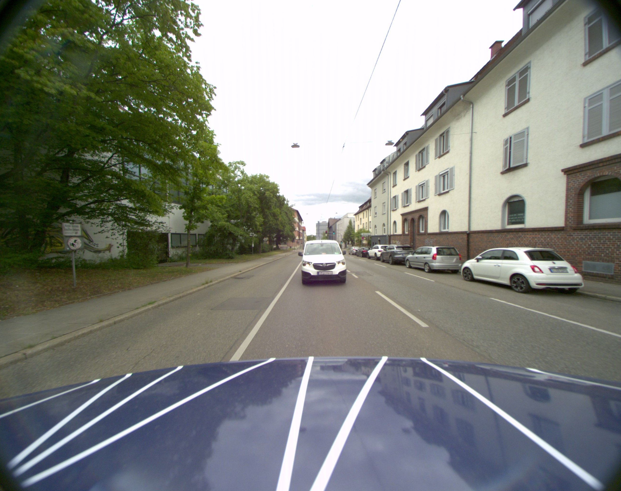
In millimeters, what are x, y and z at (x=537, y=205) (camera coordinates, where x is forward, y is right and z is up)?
(10175, 10560, 1965)

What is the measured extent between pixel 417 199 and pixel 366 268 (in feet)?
37.8

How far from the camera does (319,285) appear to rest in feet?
29.7

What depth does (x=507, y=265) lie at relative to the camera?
7.58 metres

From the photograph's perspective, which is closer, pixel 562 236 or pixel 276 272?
pixel 562 236

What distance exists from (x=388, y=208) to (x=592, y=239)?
22726 millimetres

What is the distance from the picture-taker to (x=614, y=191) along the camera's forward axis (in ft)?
34.4

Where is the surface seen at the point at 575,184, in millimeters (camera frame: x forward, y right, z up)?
(8661, 10465, 2520)

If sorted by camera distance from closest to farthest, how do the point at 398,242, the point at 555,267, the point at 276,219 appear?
the point at 555,267 → the point at 398,242 → the point at 276,219

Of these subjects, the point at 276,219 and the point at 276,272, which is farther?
the point at 276,219

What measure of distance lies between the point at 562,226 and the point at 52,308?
697 inches

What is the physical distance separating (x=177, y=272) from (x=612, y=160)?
60.9ft

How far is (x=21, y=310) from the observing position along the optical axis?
5168 mm

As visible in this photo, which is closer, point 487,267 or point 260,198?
point 487,267

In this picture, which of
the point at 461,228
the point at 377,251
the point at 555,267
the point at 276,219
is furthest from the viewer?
the point at 276,219

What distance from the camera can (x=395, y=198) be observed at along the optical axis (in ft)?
93.4

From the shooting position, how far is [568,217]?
894 centimetres

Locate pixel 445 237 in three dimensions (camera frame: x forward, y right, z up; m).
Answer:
(17.25, 10.59, 0.83)

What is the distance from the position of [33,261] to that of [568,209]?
19.6m

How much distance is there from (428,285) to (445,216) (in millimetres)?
11505

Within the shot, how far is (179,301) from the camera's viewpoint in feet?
22.4

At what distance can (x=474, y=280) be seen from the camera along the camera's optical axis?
29.2 feet

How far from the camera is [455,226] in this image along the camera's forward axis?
1614cm
